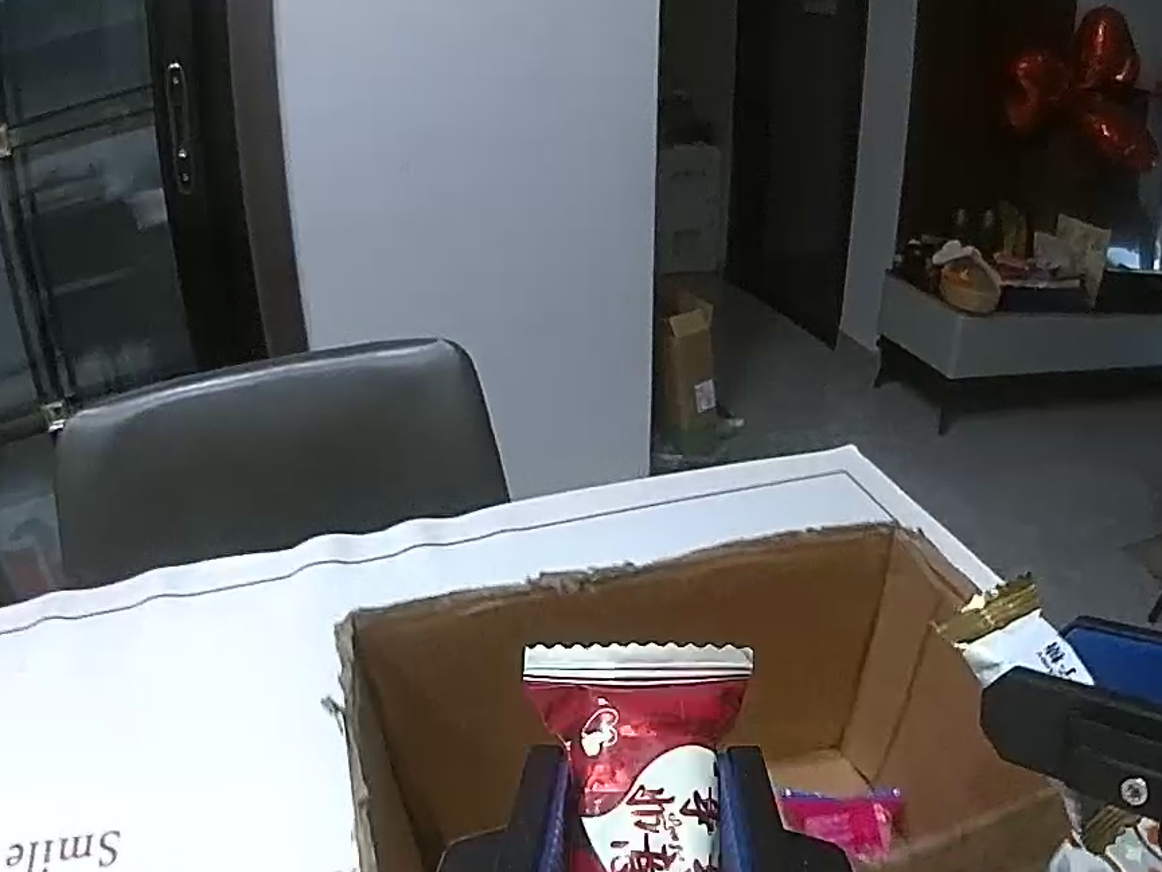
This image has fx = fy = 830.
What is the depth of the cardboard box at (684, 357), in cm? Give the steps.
Real span ≈ 29.6 cm
Endpoints: (683, 288), (687, 441)
Span in pixels = √((687 − 683)² + (441 − 288)²) = 153 px
Distance = focal length × real span ÷ span in pixels = 830 × 29.6 ÷ 153 = 160.6 cm
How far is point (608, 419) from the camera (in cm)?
149.6
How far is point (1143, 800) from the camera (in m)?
0.104
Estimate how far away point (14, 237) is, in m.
0.996
